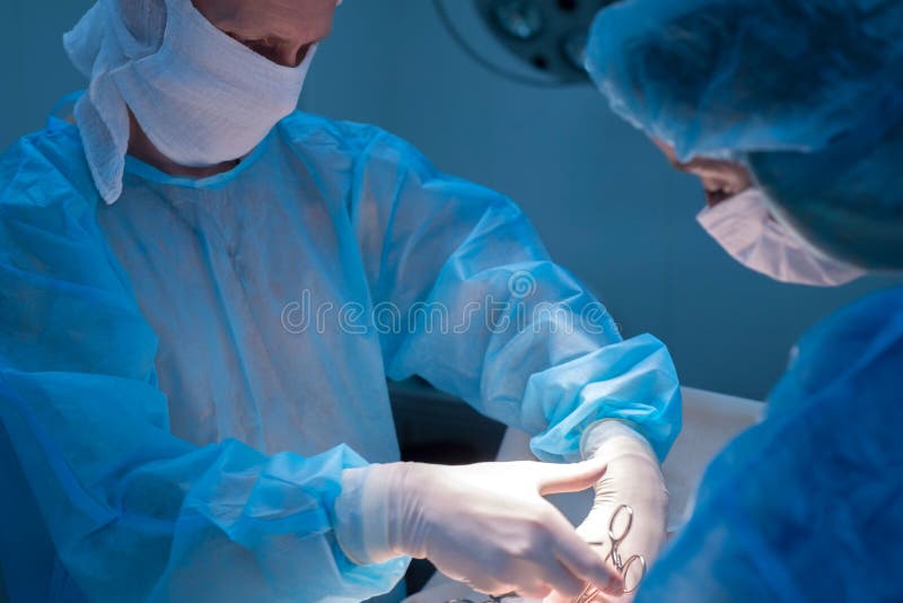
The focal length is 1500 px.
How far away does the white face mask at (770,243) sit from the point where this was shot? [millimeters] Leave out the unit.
995
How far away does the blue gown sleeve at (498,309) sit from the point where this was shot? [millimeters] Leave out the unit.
1421
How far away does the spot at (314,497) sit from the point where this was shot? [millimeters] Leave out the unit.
1139
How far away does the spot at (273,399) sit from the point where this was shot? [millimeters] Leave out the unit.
1373
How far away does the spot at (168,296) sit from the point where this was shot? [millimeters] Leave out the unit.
1306
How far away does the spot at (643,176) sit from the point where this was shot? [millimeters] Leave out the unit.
1854
